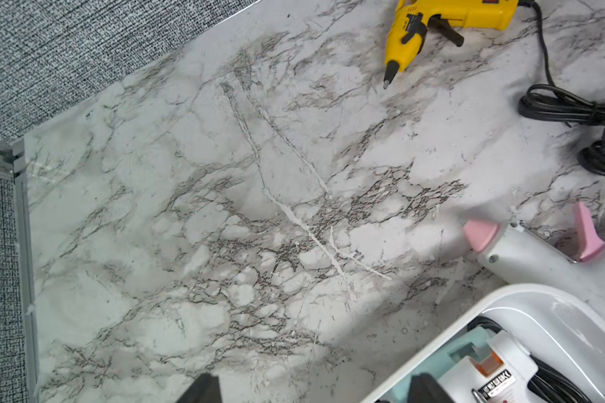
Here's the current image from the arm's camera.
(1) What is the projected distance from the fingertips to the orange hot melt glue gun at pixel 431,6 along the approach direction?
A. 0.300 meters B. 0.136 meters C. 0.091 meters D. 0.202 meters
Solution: A
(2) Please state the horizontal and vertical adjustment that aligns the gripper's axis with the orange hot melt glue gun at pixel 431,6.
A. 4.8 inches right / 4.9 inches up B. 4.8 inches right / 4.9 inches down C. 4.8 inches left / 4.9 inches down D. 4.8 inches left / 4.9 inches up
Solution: A
